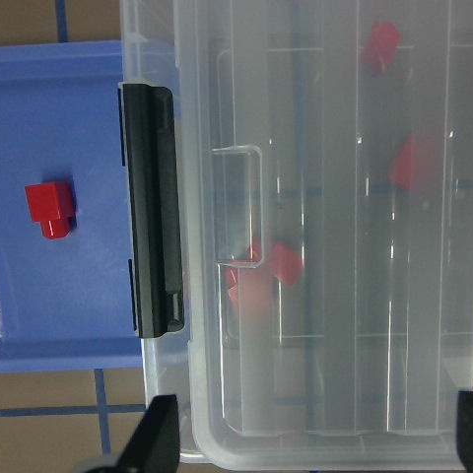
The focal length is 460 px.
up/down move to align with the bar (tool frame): up by 6.1 cm
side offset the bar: left by 9.9 cm
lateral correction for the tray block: left
